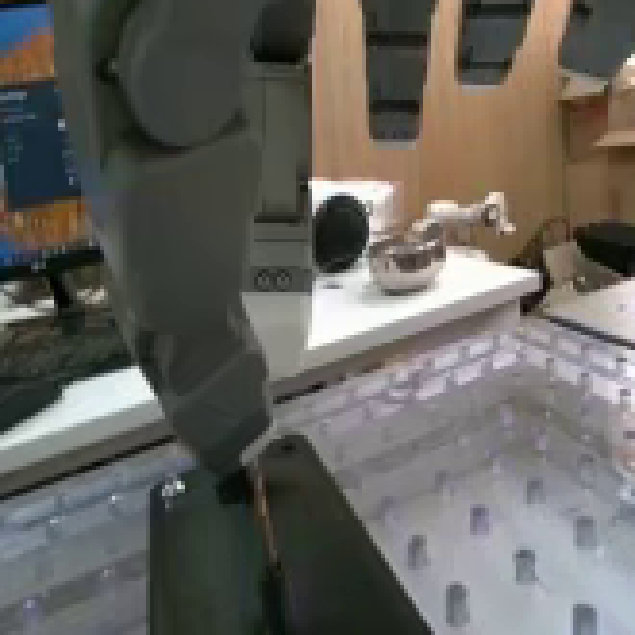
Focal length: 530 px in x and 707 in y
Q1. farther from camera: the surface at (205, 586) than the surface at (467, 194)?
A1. No.

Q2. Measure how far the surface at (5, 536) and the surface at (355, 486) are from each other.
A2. Straight line: 15.3 centimetres.

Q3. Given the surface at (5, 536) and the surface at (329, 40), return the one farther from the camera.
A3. The surface at (329, 40) is more distant.

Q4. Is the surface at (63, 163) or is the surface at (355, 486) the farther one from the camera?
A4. The surface at (63, 163) is the more distant one.

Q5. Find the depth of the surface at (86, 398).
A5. Roughly 60.7 centimetres from the viewpoint.

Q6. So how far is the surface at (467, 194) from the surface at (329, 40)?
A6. That's roughly 105.8 centimetres.

